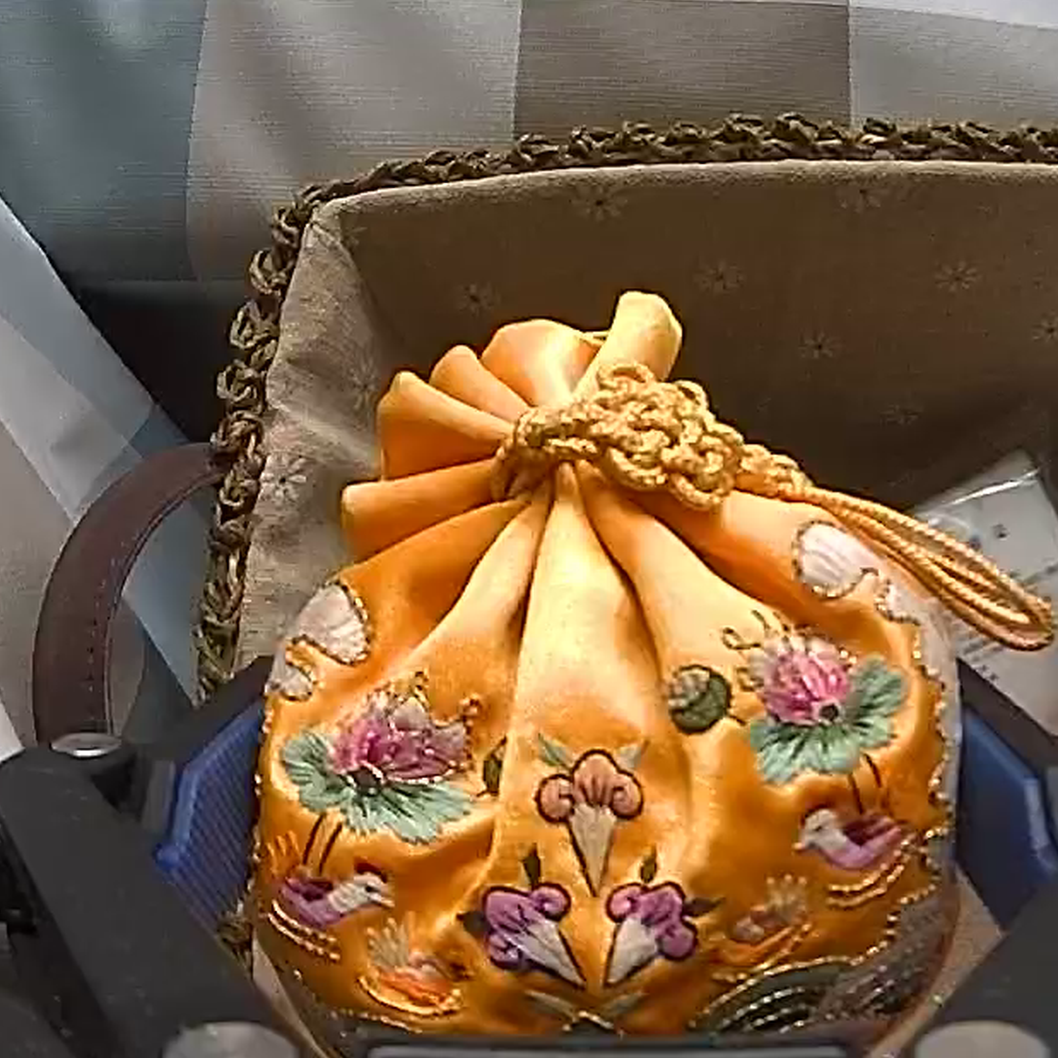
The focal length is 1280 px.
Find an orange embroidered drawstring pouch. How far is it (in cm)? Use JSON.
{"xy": [602, 725], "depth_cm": 10.4}
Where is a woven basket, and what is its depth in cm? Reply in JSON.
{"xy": [858, 144], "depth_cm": 22.0}
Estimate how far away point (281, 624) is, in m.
0.198
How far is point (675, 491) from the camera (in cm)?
11.9
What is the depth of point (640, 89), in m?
0.234
